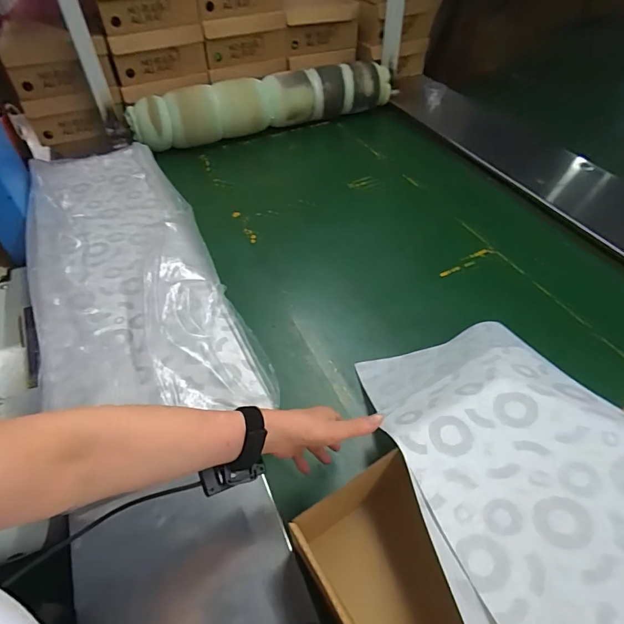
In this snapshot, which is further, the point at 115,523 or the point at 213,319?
the point at 213,319

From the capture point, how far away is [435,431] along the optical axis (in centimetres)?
49.5

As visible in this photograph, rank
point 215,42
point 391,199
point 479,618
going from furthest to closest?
point 215,42 → point 391,199 → point 479,618

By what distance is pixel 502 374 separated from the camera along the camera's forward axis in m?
0.558

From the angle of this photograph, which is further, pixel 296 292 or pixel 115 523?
pixel 296 292

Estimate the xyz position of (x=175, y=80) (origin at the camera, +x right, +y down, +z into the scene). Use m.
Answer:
(-0.387, -0.658, 1.212)

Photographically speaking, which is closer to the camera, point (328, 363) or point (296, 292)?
point (328, 363)

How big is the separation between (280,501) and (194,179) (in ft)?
2.795

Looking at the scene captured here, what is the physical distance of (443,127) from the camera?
1.508 meters

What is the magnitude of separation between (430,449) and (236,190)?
2.705 ft

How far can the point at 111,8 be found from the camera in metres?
1.065

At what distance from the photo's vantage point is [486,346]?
2.100 ft

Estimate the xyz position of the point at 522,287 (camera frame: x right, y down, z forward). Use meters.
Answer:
(0.416, -0.048, 0.842)

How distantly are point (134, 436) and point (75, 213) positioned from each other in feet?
2.513

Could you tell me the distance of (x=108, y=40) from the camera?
3.624 feet

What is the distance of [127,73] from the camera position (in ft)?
3.769

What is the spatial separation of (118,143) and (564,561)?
4.285 feet

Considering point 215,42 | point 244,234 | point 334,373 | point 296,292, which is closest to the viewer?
point 334,373

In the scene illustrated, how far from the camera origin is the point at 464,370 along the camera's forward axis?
0.599m

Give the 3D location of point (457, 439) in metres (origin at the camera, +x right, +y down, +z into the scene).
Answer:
(0.167, 0.147, 0.490)

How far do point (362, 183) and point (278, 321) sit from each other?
0.513 metres

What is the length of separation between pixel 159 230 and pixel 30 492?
552 millimetres

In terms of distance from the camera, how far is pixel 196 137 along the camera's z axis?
4.273ft
